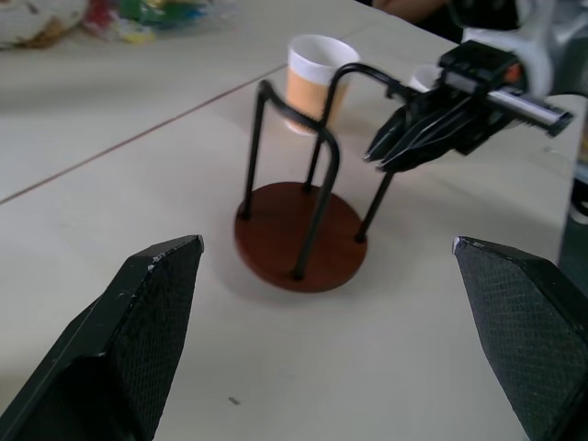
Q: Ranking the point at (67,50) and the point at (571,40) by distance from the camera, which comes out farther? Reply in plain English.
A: Of the point at (67,50) and the point at (571,40), the more remote from the camera is the point at (67,50).
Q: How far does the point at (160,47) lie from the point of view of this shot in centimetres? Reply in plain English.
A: In camera coordinates, the point at (160,47) has a depth of 44 cm.
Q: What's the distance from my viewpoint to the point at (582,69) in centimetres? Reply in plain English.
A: The z-distance from the camera to the point at (582,69) is 25 cm.
